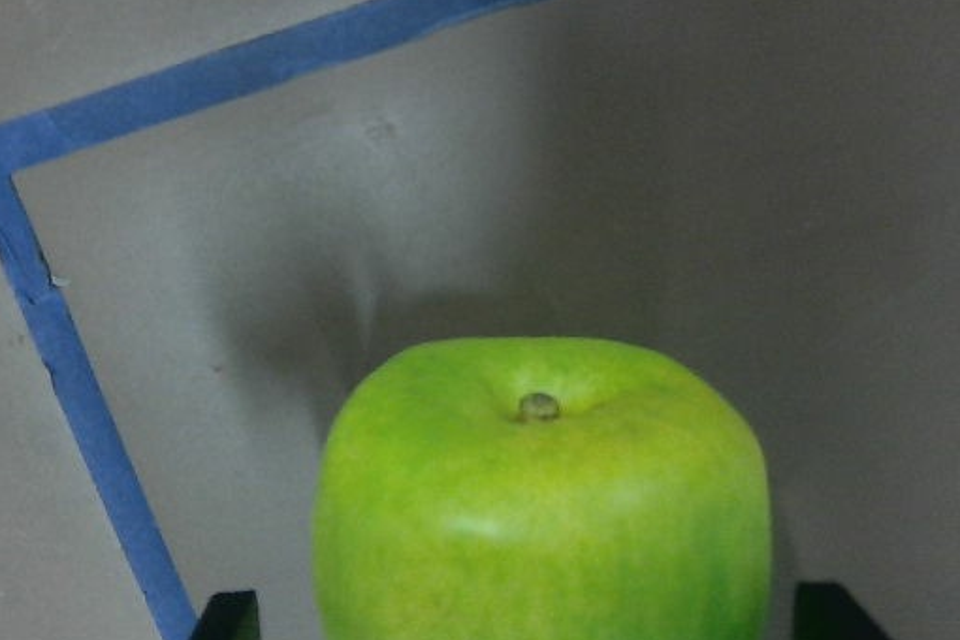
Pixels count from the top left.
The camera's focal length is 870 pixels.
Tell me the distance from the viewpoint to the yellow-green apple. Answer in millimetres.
That's 123 millimetres.
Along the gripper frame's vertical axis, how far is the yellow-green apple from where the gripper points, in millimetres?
That's 27 millimetres up, gripper frame.
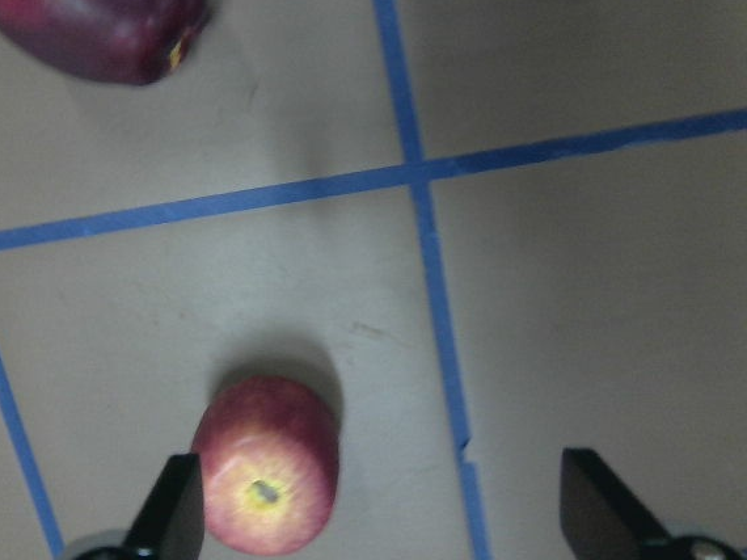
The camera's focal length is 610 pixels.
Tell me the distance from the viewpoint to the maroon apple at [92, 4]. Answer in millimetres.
That's 227 millimetres.
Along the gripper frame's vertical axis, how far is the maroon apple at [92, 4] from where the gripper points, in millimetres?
That's 140 millimetres up, gripper frame.
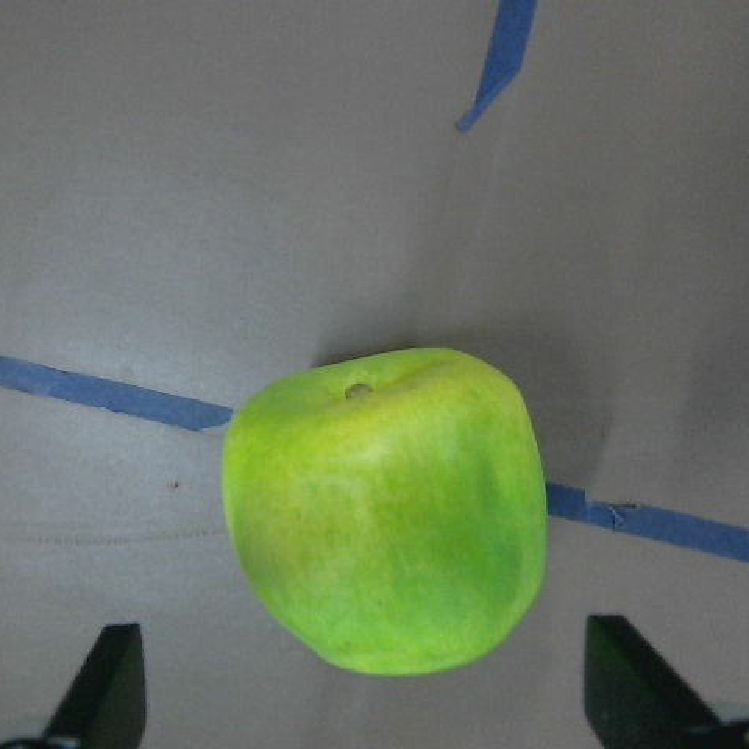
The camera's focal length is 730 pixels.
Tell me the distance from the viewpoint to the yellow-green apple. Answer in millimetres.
That's 155 millimetres.
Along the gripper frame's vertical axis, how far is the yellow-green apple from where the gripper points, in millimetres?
That's 30 millimetres up, gripper frame.
